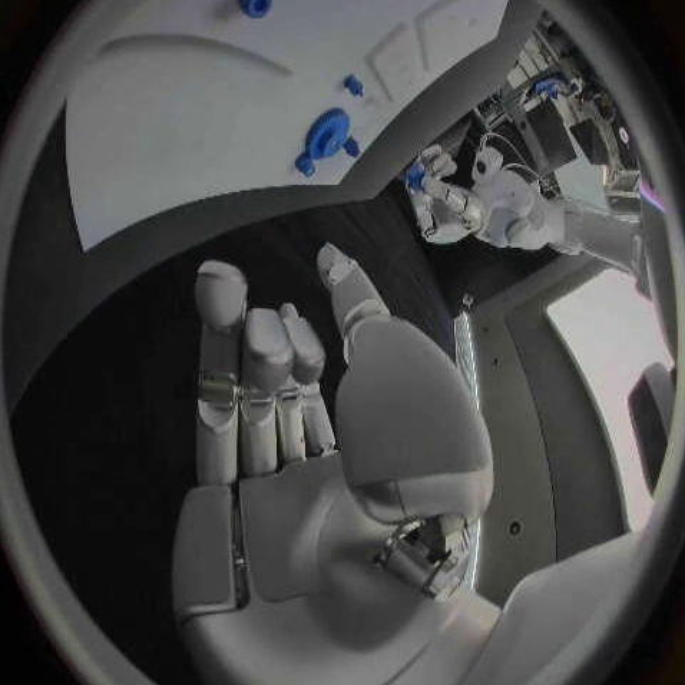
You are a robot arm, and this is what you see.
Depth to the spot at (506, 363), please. 174.0cm
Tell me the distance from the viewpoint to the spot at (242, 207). 20.0cm
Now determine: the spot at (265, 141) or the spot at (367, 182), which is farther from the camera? The spot at (367, 182)
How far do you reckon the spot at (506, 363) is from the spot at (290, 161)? 251.6cm
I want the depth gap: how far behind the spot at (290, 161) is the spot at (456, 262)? 221.1cm
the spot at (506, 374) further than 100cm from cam Yes
